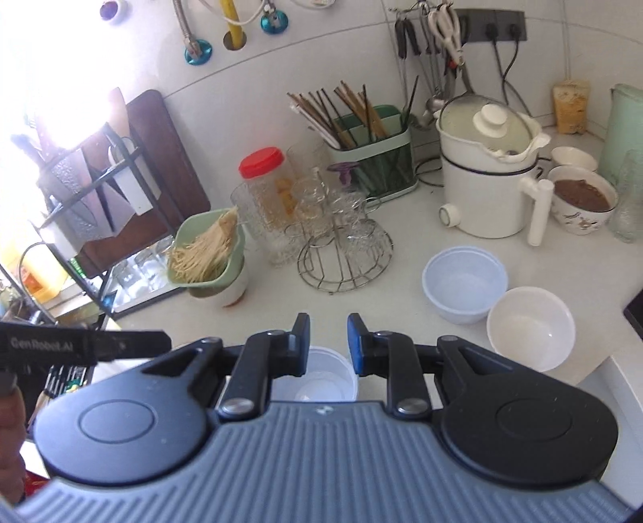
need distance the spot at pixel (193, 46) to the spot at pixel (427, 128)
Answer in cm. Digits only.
49.9

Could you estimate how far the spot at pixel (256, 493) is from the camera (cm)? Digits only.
3.3

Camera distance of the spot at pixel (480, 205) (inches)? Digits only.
16.3

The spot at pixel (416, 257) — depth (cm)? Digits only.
47.2

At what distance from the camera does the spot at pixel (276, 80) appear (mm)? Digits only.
515

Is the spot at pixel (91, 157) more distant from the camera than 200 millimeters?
Yes.

